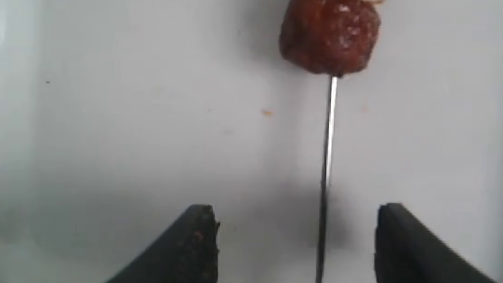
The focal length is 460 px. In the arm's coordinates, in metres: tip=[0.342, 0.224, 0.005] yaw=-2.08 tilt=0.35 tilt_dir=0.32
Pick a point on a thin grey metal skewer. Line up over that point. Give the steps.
Thin grey metal skewer: pixel (332, 95)
Spot straight below the gripper: (315, 210)
Offset right in the picture ≈ 0.004 m
Offset up in the picture ≈ 0.036 m
Picture right, in the arm's axes = (cos(yaw), sin(yaw)) = (cos(-2.08), sin(-2.08)) = (-0.487, -0.873)
Picture up, in the arm's axes = (-sin(yaw), cos(yaw)) = (0.873, -0.487)
Move = offset right × picture right + offset up × picture up = 0.004 × (-0.487, -0.873) + 0.036 × (0.873, -0.487) = (0.029, -0.021) m
New position = tip + move = (0.342, 0.224) + (0.029, -0.021) = (0.371, 0.203) m
Length of the move = √(0.029² + (-0.021)²) = 0.036 m
Lined up before the move (within 0.02 m)? 0.036 ≥ 0.02, so no
